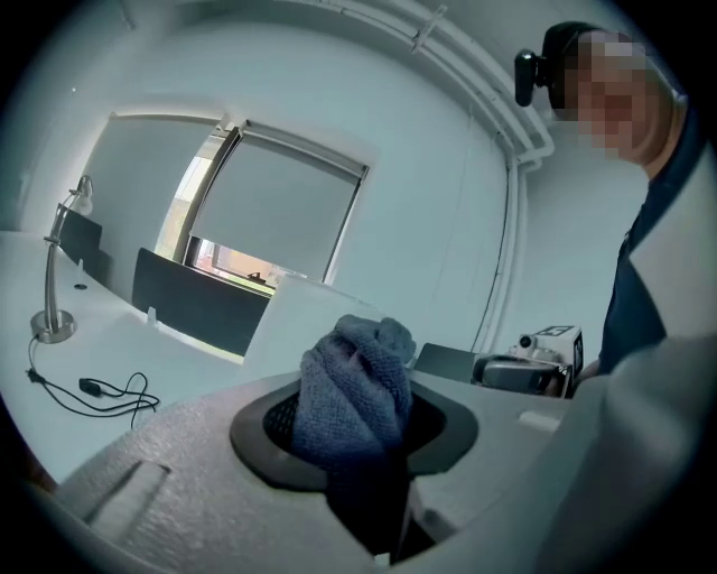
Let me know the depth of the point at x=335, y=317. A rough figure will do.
13 cm.
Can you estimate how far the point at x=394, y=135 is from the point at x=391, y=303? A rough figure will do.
84 cm.
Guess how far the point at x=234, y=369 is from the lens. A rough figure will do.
48 cm.
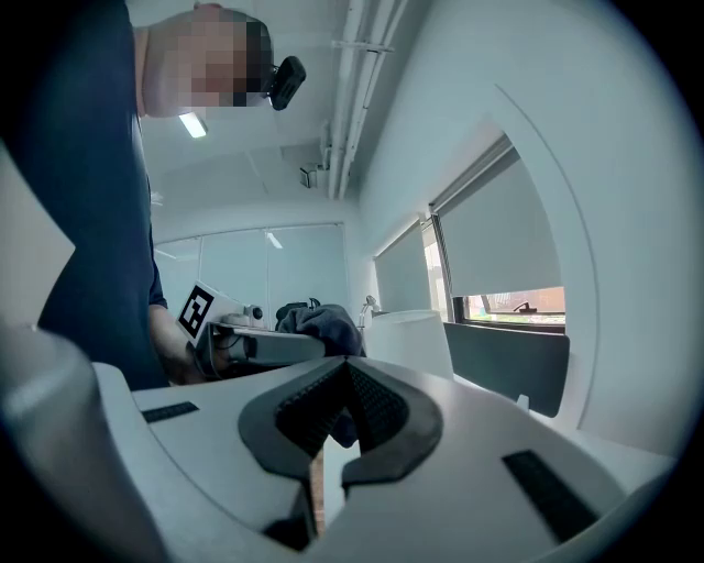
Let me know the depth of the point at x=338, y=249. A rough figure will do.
245 cm.
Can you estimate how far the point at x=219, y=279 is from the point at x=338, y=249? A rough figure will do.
188 cm.
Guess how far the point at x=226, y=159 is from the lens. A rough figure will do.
224 cm.
